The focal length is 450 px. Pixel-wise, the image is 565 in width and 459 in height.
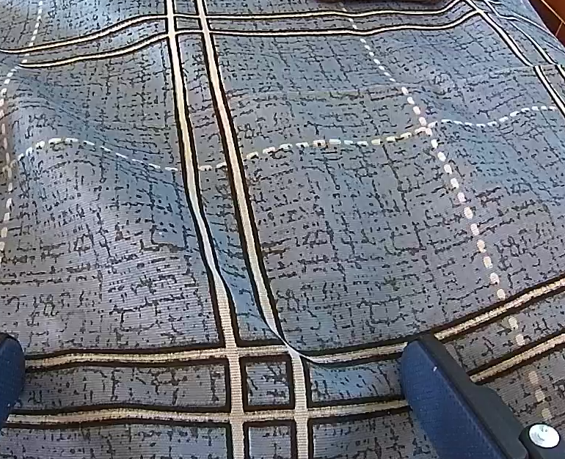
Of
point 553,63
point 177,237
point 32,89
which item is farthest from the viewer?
point 553,63

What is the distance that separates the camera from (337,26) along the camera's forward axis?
19.4 centimetres

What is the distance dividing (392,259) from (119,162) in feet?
0.275

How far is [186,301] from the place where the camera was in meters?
0.106

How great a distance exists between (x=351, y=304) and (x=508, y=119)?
9.9 cm

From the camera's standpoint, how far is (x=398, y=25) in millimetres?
196

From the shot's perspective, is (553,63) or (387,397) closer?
(387,397)

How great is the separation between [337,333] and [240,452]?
39 millimetres

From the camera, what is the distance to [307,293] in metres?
0.118

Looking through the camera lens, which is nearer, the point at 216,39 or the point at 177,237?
the point at 177,237

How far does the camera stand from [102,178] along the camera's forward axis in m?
0.118

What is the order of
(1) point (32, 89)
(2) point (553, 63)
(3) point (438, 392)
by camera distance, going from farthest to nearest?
(2) point (553, 63) → (1) point (32, 89) → (3) point (438, 392)

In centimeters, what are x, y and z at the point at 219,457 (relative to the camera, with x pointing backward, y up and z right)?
(-8.7, -4.9, -1.2)

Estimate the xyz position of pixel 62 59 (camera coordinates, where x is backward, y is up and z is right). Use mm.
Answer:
(-172, 76, -96)

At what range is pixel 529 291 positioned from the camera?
11.5 cm

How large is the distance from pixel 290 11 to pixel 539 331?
0.565ft

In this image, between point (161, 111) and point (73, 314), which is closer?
point (73, 314)

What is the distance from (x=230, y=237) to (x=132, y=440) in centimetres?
6.1

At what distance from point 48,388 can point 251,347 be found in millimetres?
53

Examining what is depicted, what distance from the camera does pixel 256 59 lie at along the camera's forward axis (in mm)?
172

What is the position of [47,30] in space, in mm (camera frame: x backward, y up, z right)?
(-185, 99, -113)

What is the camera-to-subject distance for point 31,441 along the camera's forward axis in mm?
90

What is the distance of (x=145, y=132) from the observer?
0.152m
